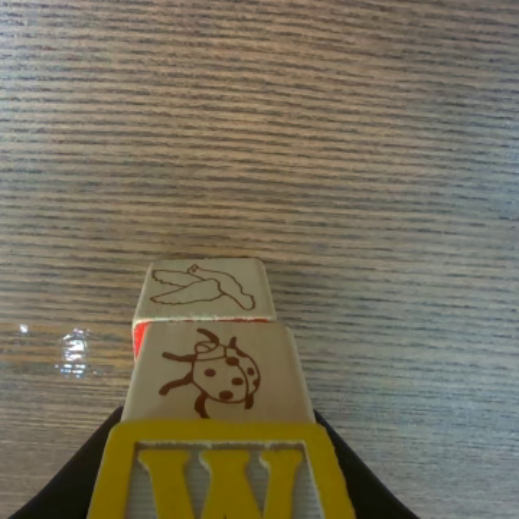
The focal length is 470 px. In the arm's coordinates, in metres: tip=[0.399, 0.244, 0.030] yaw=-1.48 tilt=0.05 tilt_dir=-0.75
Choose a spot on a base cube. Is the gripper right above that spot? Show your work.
Base cube: at (199, 289)
Going straight down, the gripper lands at: (213, 327)
Error right in the picture ~ -0.003 m
Error up in the picture ~ 0.021 m
Picture right, in the arm's axes = (cos(yaw), sin(yaw)) = (cos(-1.48), sin(-1.48)) = (0.091, -0.996)
Picture up, in the arm's axes = (-sin(yaw), cos(yaw)) = (0.996, 0.091)
Move = error right * picture right + error up * picture up = -0.003 * (0.091, -0.996) + 0.021 * (0.996, 0.091) = (0.021, 0.005) m
Goal = tip + move = (0.399, 0.244) + (0.021, 0.005) = (0.420, 0.249) m
Length of the move = sqrt(0.021**2 + 0.005**2) = 0.022 m
Lined up (within 0.02 m)? 0.022 >= 0.02, so no
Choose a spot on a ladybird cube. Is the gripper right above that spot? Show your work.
Ladybird cube: at (221, 378)
Going straight down, the gripper lands at: (213, 327)
Error right in the picture ~ 0.001 m
Error up in the picture ~ 0.021 m, ignoring height (the point only appears below the landing spot because of the viewpoint)
Picture right, in the arm's axes = (cos(yaw), sin(yaw)) = (cos(-1.48), sin(-1.48)) = (0.091, -0.996)
Picture up, in the arm's axes = (-sin(yaw), cos(yaw)) = (0.996, 0.091)
Move = error right * picture right + error up * picture up = 0.001 * (0.091, -0.996) + 0.021 * (0.996, 0.091) = (0.021, 0.001) m
Goal = tip + move = (0.399, 0.244) + (0.021, 0.001) = (0.420, 0.245) m
Length of the move = sqrt(0.021**2 + 0.001**2) = 0.021 m
Lined up (within 0.02 m)? 0.021 >= 0.02, so no
